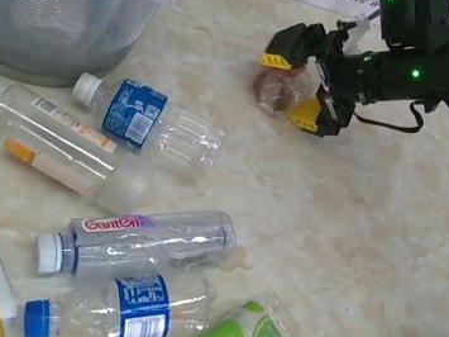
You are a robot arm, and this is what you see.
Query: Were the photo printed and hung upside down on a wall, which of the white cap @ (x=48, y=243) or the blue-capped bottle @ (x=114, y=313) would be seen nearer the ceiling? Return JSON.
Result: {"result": "the blue-capped bottle"}
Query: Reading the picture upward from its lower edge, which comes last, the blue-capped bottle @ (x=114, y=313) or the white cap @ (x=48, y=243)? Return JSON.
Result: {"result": "the white cap"}
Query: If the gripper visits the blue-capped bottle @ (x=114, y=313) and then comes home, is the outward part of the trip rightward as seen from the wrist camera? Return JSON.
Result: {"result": "no"}
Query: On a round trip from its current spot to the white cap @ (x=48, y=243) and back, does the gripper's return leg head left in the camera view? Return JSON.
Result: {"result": "no"}
